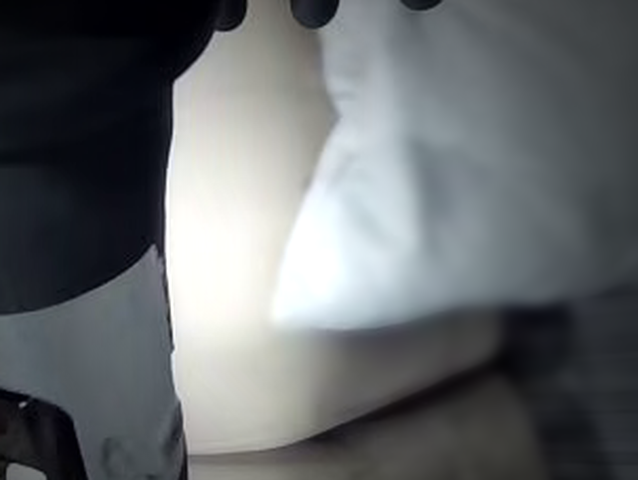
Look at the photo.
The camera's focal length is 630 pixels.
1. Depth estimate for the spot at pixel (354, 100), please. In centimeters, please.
about 39.9 cm
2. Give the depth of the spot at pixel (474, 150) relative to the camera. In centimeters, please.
about 39.9 cm
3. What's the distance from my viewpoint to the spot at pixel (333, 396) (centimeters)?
about 41.7 cm
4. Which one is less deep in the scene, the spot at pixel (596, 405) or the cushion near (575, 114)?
the cushion near (575, 114)
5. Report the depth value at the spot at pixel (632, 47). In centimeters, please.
about 42.9 cm
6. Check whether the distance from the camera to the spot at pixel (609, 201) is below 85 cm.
yes
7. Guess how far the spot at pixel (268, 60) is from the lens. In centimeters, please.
about 41.2 cm
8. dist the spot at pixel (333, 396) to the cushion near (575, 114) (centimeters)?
about 23.4 cm
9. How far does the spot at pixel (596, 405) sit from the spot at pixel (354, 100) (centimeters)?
about 38.2 cm
